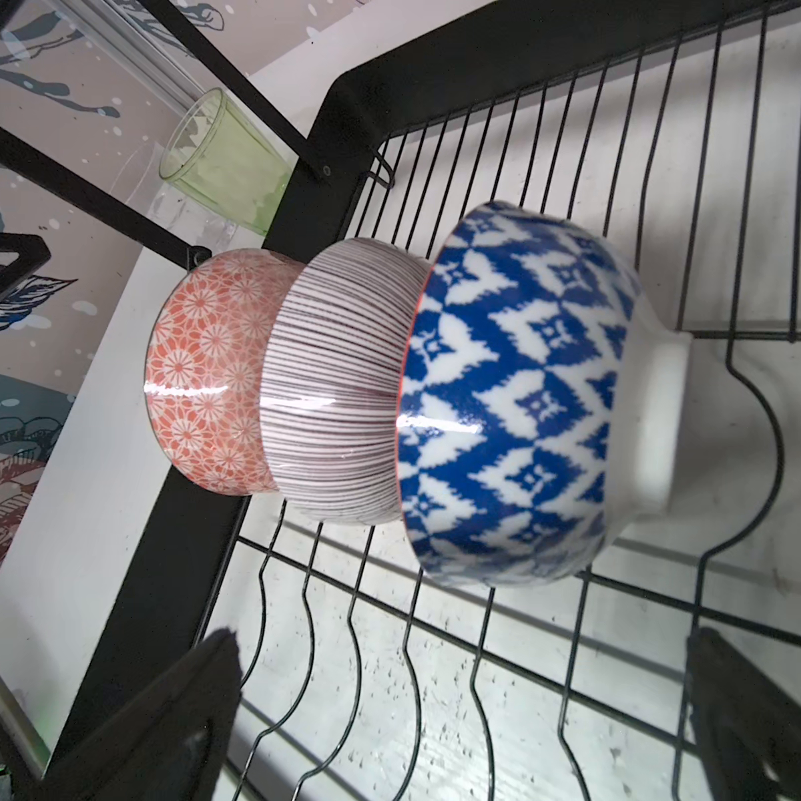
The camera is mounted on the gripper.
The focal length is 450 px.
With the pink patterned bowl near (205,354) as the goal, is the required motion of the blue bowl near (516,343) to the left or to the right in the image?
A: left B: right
A
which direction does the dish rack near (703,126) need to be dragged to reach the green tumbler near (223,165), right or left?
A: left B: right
A
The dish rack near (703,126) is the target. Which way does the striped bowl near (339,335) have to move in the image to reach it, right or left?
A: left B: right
B
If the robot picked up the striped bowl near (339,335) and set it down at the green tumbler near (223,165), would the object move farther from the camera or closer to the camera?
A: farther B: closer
A
